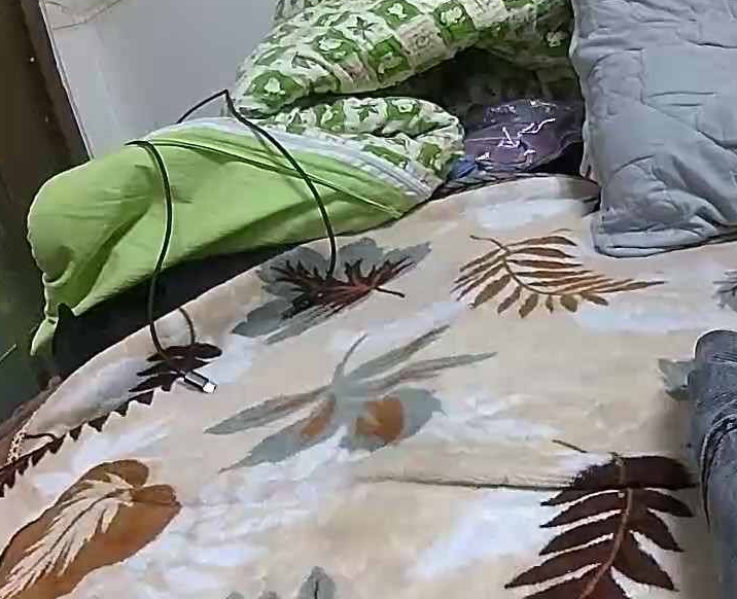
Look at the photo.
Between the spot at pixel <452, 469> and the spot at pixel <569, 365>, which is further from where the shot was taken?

the spot at pixel <569, 365>

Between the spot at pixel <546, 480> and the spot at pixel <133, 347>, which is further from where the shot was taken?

the spot at pixel <133, 347>

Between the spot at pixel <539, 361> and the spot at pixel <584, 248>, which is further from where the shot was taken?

the spot at pixel <584, 248>

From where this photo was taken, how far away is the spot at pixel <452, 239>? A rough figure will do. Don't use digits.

fifty-eight centimetres

